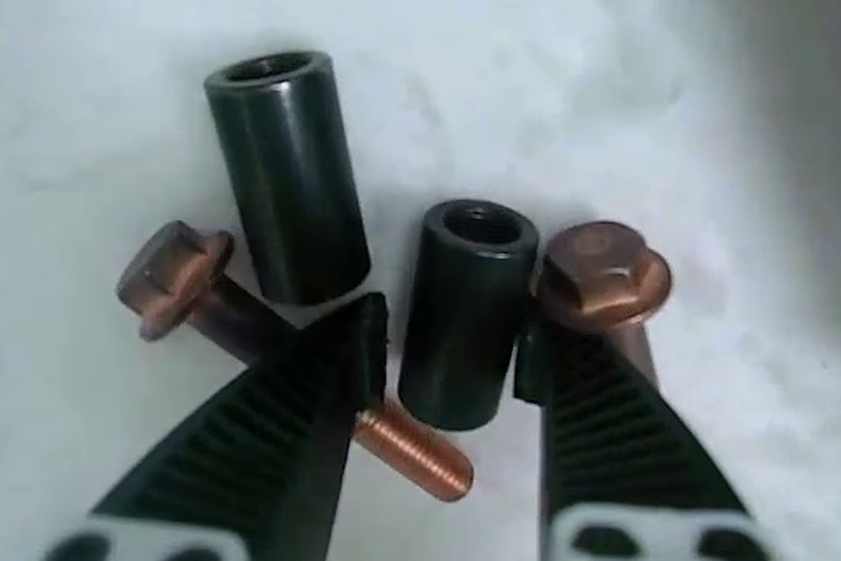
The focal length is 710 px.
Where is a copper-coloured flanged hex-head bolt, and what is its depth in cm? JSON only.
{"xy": [604, 282], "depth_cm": 11.2}
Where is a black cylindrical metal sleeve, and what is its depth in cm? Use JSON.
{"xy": [276, 108], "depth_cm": 10.3}
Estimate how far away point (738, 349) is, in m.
0.14
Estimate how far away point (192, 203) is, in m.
0.13
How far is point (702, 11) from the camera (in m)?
0.11
